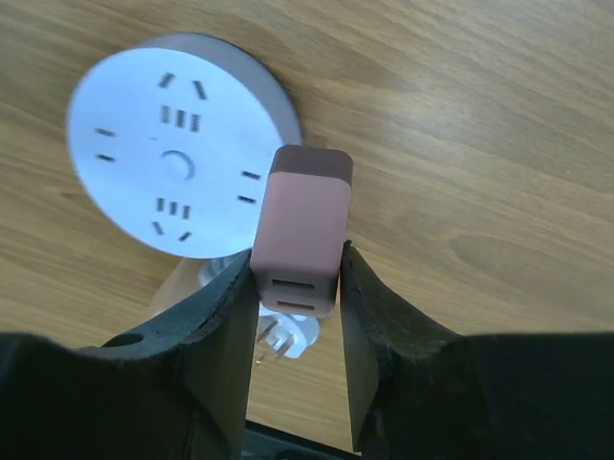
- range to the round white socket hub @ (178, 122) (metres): 0.17
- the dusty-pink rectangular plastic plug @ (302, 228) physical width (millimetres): 26
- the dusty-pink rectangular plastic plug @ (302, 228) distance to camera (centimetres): 13
